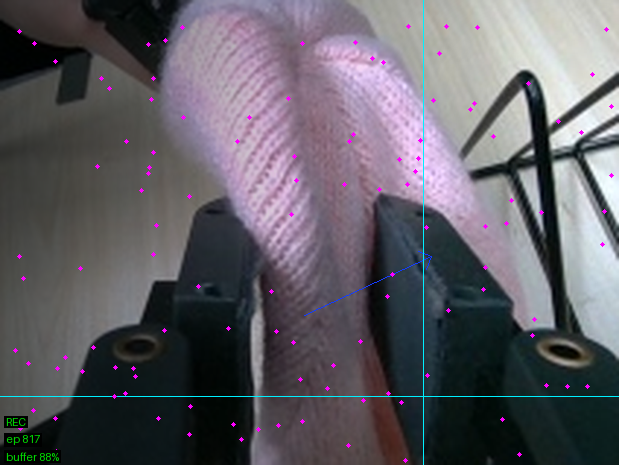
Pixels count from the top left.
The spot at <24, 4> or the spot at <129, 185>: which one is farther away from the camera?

the spot at <129, 185>

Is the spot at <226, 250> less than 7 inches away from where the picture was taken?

yes

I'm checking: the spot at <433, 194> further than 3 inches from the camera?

yes

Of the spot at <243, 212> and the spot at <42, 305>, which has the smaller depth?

the spot at <243, 212>

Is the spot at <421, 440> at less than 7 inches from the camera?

yes

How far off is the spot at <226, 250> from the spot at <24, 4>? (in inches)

around 8.7 inches

